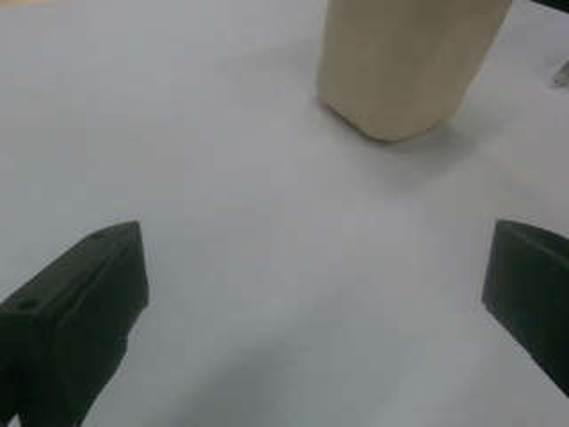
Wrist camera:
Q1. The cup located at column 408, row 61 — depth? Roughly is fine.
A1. 203 mm

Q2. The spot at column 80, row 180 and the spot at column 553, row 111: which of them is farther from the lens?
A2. The spot at column 553, row 111

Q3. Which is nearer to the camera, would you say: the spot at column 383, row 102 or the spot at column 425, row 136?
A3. The spot at column 383, row 102

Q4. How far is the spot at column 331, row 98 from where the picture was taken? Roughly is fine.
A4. 256 mm

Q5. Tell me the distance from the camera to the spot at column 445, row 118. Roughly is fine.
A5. 261 mm

